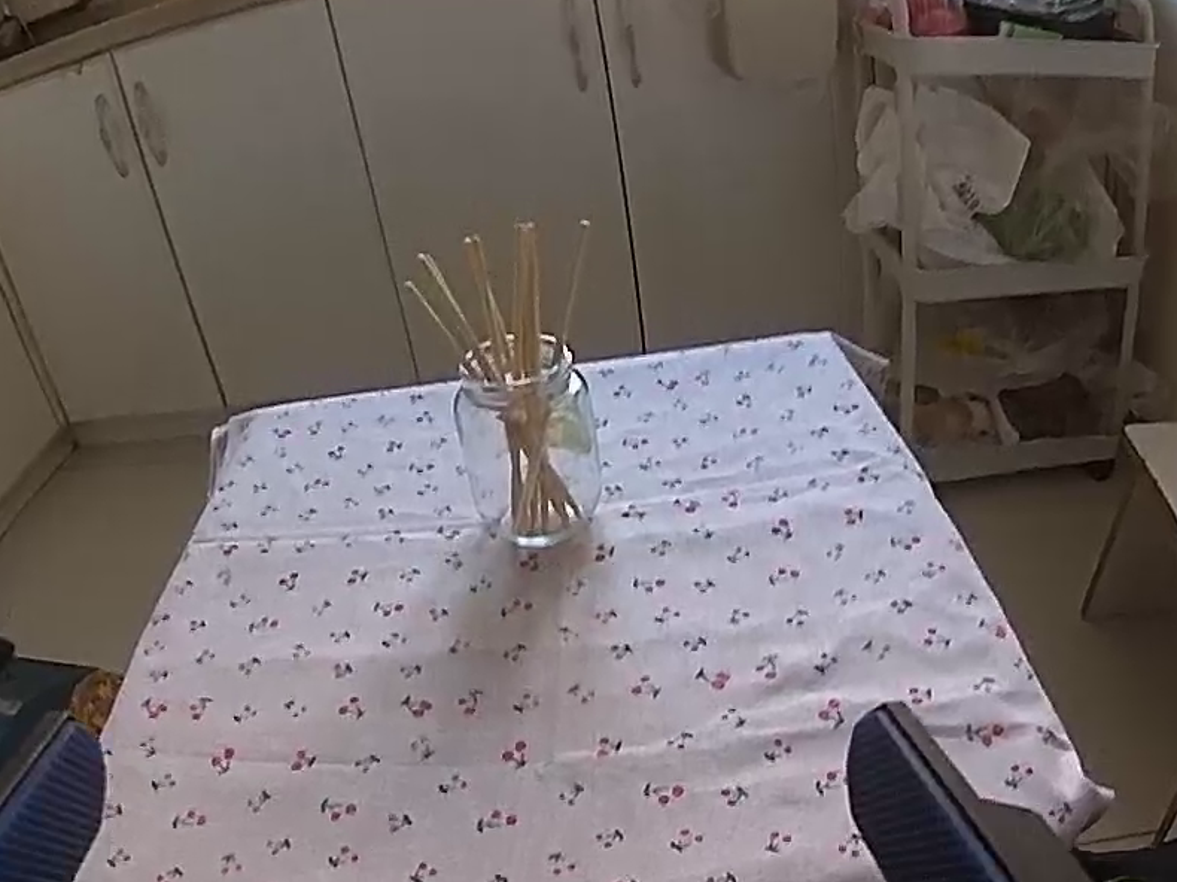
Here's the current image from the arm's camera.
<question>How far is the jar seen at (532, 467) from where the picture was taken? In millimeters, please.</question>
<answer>554 mm</answer>
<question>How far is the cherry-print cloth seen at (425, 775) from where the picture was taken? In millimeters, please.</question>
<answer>444 mm</answer>
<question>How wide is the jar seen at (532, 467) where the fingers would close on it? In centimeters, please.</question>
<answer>8.2 cm</answer>
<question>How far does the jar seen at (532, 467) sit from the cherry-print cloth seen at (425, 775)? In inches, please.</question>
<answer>7.8 in</answer>
